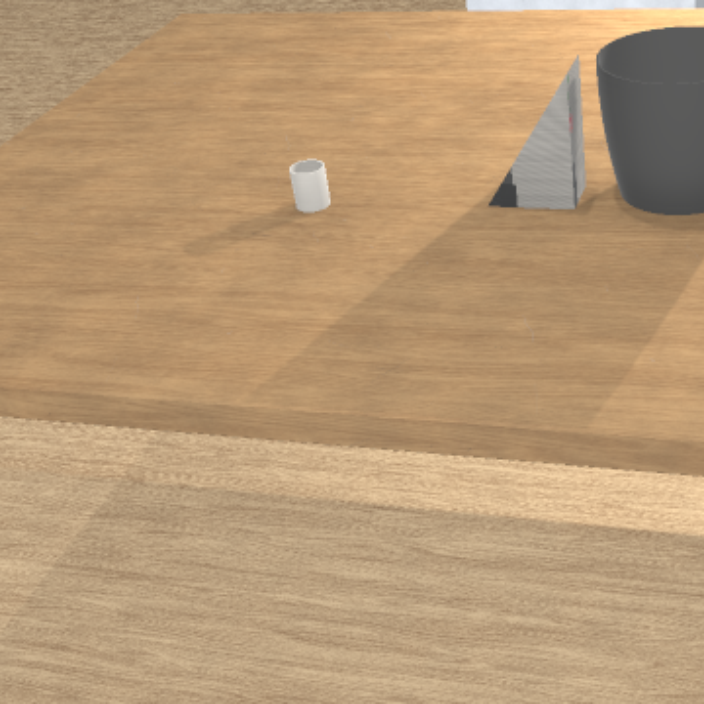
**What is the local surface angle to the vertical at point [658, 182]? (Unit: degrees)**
11 deg

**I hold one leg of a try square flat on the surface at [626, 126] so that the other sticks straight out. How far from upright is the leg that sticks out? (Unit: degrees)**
85 deg

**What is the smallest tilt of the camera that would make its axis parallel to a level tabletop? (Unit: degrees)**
31 deg

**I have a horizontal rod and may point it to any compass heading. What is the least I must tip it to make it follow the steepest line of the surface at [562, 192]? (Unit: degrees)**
89 deg

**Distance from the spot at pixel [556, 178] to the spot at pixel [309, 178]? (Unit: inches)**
8 inches

